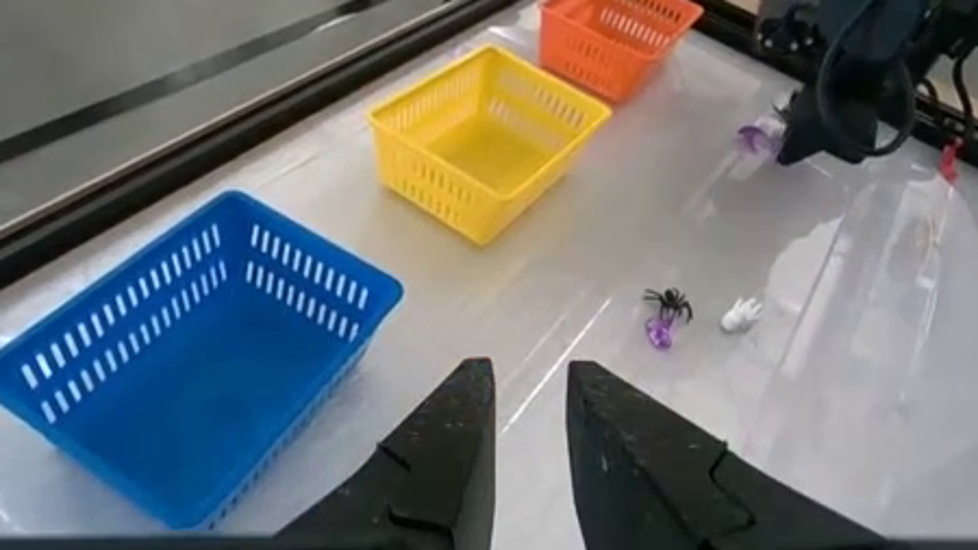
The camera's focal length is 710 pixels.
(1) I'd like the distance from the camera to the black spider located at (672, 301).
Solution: roughly 46.4 centimeters
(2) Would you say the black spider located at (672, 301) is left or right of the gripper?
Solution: right
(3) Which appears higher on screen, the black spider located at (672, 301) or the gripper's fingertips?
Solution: the black spider located at (672, 301)
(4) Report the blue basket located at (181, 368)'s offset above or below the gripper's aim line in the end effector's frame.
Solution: 11.4 centimeters down
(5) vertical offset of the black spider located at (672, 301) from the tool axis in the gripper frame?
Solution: 12.3 centimeters down
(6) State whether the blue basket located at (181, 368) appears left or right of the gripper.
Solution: left
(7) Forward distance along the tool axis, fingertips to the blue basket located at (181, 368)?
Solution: roughly 22.1 centimeters
